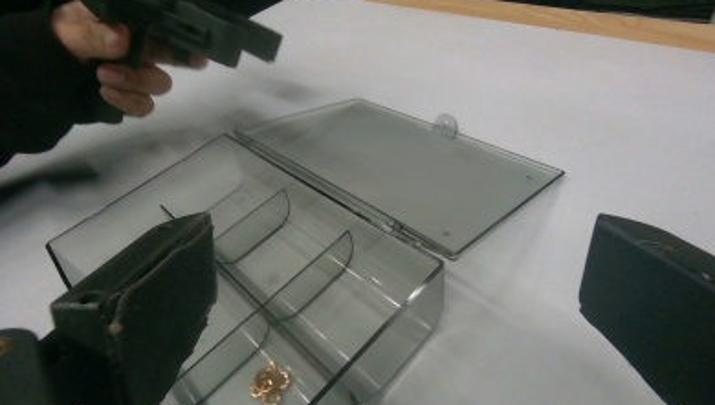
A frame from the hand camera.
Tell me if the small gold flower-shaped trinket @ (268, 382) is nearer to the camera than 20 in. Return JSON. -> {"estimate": true}
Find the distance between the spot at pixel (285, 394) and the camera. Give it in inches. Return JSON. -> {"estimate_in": 7.1}
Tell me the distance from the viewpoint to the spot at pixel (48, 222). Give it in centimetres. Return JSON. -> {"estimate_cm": 30.9}
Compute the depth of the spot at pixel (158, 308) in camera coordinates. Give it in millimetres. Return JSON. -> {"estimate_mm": 64}
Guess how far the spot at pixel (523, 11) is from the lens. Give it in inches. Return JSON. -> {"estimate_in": 18.2}
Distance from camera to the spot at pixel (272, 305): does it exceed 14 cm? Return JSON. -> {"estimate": true}
